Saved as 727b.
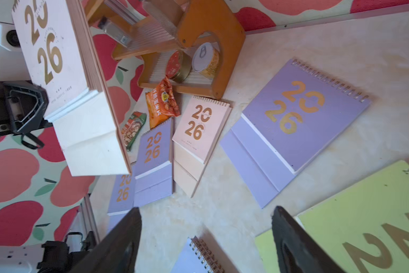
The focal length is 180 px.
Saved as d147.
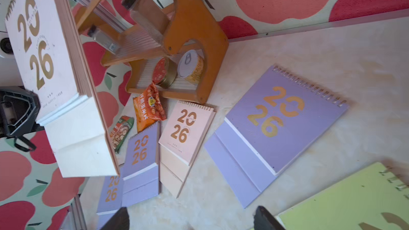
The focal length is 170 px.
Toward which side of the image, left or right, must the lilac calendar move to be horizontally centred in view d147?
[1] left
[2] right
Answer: [1] left
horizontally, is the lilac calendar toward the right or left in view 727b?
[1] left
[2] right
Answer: [2] right
